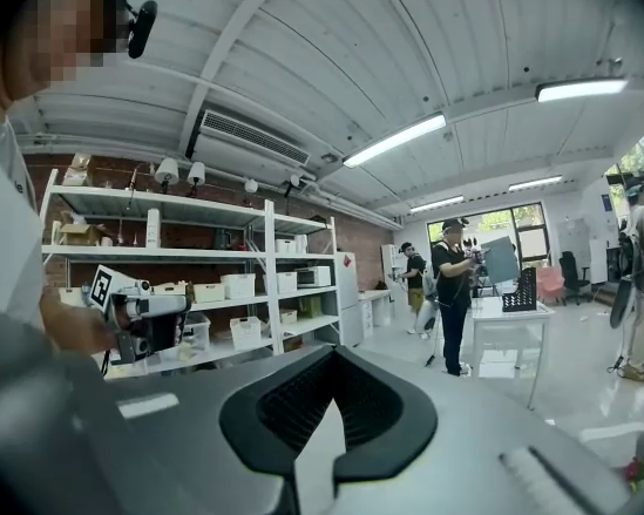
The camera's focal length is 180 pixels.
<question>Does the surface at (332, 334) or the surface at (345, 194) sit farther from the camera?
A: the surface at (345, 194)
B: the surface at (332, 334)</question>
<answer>A</answer>
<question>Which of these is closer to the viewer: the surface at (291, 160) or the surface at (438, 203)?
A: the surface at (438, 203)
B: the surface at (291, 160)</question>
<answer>B</answer>
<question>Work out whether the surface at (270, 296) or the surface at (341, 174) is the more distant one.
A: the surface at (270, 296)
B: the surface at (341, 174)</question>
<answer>B</answer>
